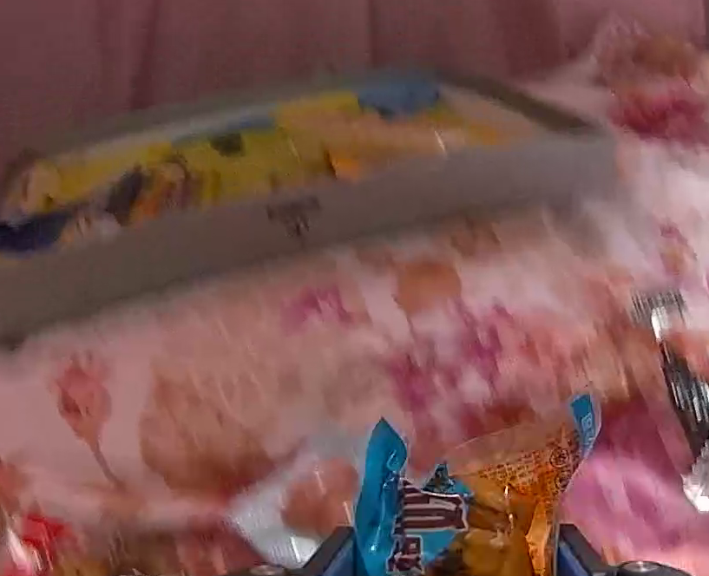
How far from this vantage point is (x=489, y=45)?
0.629m

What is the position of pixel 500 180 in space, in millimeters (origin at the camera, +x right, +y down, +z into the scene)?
(72, -55, 318)

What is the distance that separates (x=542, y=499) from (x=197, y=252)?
0.632 ft

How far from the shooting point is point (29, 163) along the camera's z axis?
0.447 meters

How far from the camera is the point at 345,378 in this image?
25.3cm

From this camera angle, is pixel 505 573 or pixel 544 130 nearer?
pixel 505 573

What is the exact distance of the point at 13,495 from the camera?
0.681 feet

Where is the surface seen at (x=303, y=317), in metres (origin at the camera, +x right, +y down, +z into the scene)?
(-0.022, 0.012, 0.270)

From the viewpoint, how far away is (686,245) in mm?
322

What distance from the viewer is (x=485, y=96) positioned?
464mm

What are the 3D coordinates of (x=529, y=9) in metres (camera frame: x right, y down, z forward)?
(0.151, -0.264, 0.544)

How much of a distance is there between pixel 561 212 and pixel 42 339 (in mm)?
266

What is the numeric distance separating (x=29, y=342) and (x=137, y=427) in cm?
8.1

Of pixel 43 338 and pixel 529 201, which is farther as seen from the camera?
pixel 529 201

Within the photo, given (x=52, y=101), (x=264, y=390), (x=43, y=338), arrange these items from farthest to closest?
(x=52, y=101) > (x=43, y=338) > (x=264, y=390)

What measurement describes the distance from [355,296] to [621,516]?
0.144 meters

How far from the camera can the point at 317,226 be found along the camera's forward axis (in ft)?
0.967

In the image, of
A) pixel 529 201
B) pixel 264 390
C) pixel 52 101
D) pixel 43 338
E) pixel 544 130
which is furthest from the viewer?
pixel 52 101

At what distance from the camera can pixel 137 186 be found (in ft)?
1.289

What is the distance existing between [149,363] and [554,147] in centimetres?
22.2

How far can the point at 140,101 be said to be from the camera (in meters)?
0.576

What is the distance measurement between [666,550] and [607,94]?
0.382 meters

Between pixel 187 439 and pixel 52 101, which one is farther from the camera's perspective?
pixel 52 101
